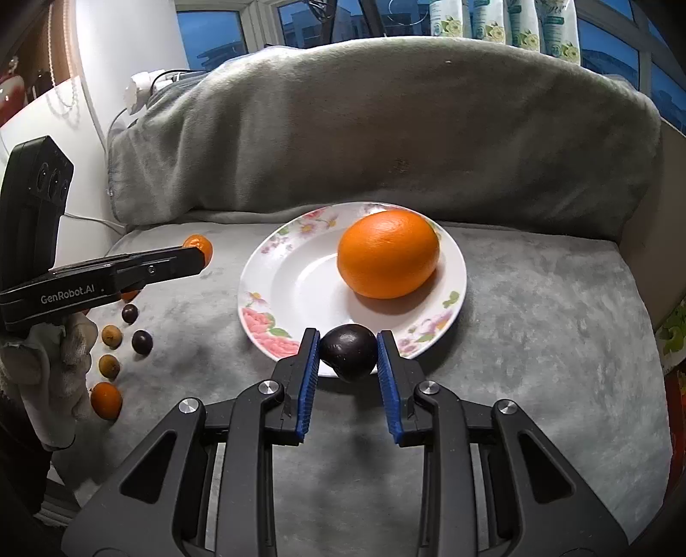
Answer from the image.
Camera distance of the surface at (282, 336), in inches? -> approximately 6.9 inches
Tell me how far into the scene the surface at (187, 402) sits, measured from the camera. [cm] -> approximately 6.4 centimeters
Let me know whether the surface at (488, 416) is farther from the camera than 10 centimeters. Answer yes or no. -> no
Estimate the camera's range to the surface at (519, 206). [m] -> approximately 0.225 meters
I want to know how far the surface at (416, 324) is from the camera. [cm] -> approximately 16.7 centimeters
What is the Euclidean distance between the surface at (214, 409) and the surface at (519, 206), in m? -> approximately 0.294 meters
